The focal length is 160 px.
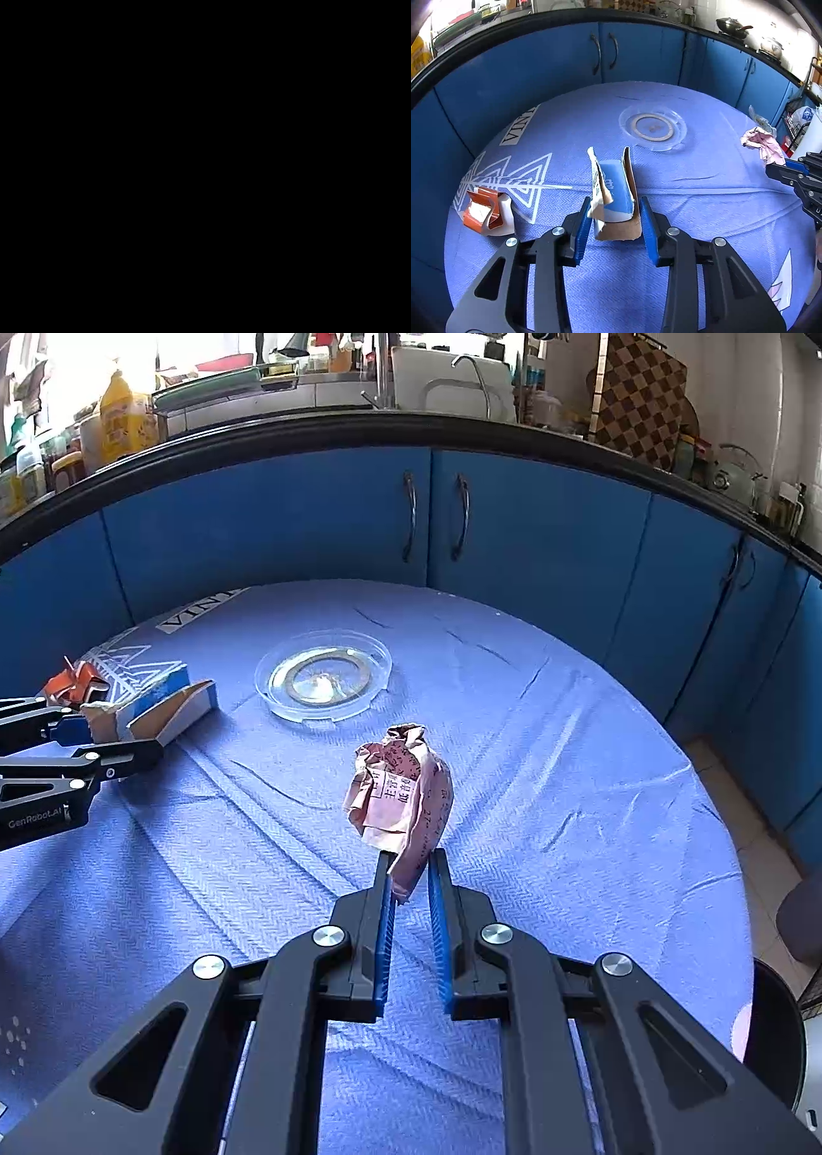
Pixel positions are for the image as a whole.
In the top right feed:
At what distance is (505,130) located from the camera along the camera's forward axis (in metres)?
0.209

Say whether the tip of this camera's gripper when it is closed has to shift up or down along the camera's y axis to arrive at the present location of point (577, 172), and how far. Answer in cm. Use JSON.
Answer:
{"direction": "up", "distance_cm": 2.7}

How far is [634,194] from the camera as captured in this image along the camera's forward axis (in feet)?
0.361

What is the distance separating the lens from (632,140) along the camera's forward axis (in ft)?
0.615

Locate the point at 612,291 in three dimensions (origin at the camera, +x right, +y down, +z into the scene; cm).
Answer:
(-0.2, 9.3, 8.9)

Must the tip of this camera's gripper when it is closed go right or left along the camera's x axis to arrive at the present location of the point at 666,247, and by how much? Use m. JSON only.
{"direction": "right", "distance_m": 0.025}

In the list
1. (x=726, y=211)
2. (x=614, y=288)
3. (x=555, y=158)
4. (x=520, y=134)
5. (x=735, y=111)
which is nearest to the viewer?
(x=614, y=288)

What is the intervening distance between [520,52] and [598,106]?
0.592 ft

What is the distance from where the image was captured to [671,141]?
0.611 feet

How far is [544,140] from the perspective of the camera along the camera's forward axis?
18.9 centimetres

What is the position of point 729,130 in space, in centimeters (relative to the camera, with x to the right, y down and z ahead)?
(18.7, -5.7, 20.7)

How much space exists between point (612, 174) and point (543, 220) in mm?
74

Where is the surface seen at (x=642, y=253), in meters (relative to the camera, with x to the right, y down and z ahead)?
(0.021, 0.069, 0.108)

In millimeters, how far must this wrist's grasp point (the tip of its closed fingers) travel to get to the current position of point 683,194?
65

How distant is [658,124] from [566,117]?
0.439ft

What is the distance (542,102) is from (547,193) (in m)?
0.196

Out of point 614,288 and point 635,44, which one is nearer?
point 614,288

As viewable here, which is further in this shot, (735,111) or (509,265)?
(735,111)

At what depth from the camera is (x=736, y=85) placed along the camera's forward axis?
86.4 cm

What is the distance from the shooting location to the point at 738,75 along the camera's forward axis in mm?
794

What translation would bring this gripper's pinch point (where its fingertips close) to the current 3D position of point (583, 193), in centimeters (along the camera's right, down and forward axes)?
(-2.9, -0.8, 1.2)

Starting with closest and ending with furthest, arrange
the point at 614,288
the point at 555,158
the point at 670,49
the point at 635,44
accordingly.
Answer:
the point at 614,288, the point at 555,158, the point at 635,44, the point at 670,49

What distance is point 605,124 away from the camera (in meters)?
0.207

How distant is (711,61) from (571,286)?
4.708ft

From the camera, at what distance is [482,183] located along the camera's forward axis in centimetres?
14.4

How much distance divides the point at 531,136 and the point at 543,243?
0.573ft

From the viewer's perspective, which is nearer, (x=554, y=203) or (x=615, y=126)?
(x=554, y=203)
